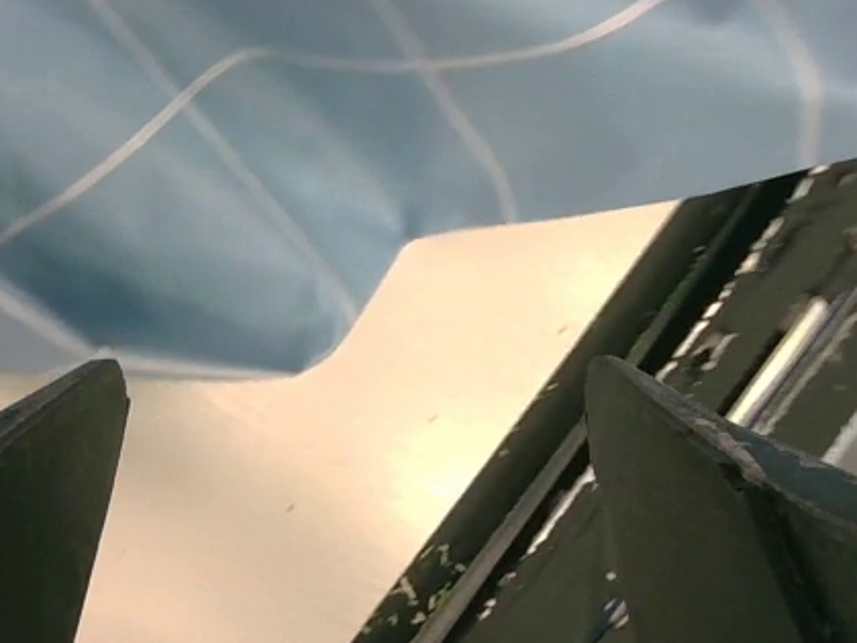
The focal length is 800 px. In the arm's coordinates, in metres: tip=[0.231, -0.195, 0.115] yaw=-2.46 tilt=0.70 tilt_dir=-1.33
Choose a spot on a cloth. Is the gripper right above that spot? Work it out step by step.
Cloth: pixel (135, 62)
Spot straight below the gripper: (260, 274)
Offset right in the image ≈ -0.029 m
Offset up in the image ≈ 0.057 m
Image right, in the arm's axes = (cos(yaw), sin(yaw)) = (cos(-2.46), sin(-2.46)) = (-0.777, -0.630)
Image up, in the arm's axes = (-sin(yaw), cos(yaw)) = (0.630, -0.777)
Move = offset right × image right + offset up × image up = -0.029 × (-0.777, -0.630) + 0.057 × (0.630, -0.777) = (0.058, -0.026) m
Target = tip + move = (0.231, -0.195) + (0.058, -0.026) = (0.289, -0.221) m
Distance to move = √(0.058² + (-0.026)²) = 0.064 m
Lined up (within 0.02 m)? 0.064 ≥ 0.02, so no
